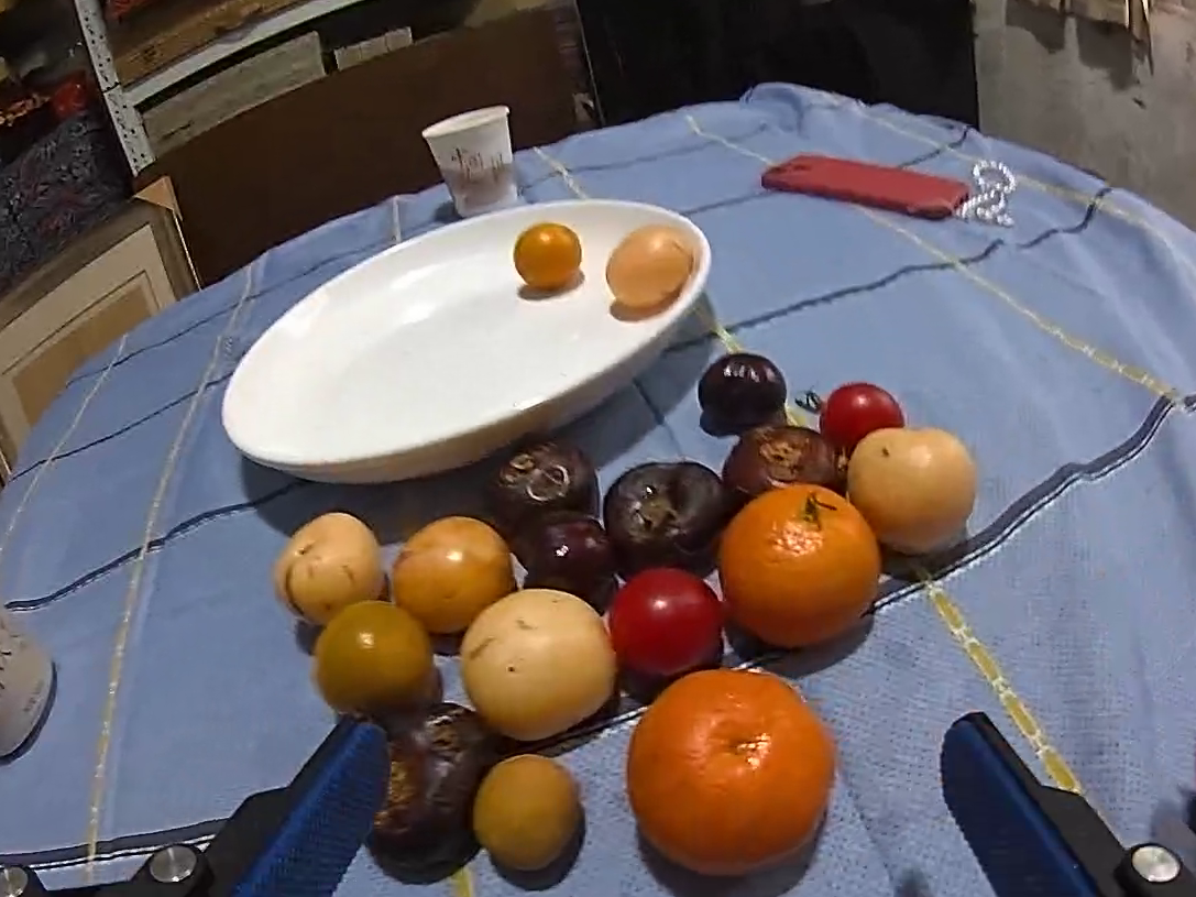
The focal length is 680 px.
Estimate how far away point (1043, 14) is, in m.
1.070
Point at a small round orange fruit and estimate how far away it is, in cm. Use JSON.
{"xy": [798, 560], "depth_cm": 17.4}
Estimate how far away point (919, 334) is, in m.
0.297
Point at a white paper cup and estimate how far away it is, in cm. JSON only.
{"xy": [474, 153], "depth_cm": 46.1}
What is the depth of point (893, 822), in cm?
15.2
